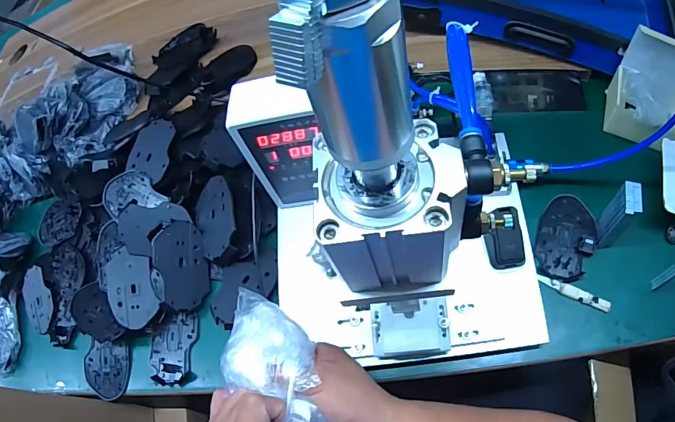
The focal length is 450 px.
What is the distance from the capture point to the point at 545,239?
0.513 metres

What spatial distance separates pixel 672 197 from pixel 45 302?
3.075 feet

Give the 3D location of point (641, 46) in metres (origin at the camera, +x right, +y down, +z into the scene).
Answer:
(0.392, -0.243, 0.478)

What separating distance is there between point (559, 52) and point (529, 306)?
397 mm

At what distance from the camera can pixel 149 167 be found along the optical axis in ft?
2.026

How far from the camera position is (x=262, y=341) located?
1.219ft

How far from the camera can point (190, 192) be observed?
1.987 ft

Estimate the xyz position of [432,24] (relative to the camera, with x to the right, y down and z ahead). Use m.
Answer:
(0.133, -0.289, 0.635)

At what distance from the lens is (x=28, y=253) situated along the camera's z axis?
674mm

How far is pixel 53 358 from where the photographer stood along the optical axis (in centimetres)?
58.7

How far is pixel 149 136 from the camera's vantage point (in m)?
0.634

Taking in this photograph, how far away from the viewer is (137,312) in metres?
0.543

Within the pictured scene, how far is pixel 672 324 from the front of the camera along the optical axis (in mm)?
438

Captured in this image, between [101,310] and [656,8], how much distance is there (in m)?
1.053

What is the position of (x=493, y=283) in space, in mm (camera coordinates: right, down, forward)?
(173, 79, 475)
